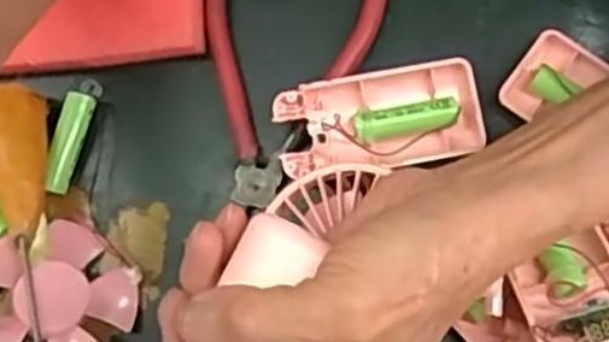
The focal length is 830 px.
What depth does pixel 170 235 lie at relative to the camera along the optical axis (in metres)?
0.406

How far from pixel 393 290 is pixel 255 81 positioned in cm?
17.0

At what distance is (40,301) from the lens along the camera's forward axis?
379 millimetres

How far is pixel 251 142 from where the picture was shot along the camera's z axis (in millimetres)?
398

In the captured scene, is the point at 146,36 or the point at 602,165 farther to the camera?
the point at 146,36

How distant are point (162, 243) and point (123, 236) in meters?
0.018

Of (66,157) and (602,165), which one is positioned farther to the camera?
(66,157)

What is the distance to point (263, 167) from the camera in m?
0.396

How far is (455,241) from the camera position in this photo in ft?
0.893

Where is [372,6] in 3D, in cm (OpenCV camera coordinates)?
(3.3, -8.1, 40.3)

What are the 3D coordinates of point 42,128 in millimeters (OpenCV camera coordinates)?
(-122, -21, 400)

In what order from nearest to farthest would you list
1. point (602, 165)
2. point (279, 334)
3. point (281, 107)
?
point (279, 334) < point (602, 165) < point (281, 107)

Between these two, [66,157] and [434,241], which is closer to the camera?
[434,241]

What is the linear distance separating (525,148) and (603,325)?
3.09 inches

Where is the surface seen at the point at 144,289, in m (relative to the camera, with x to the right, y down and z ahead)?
(-0.074, 0.055, 0.398)

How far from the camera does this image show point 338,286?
0.865ft

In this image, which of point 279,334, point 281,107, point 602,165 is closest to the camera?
point 279,334

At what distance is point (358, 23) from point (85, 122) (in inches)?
5.53

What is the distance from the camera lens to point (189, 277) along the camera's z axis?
0.306m

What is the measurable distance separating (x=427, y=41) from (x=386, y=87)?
3.8cm

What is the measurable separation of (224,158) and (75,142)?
7.1 cm

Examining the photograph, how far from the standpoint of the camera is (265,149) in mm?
398

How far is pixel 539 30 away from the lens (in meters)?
0.397
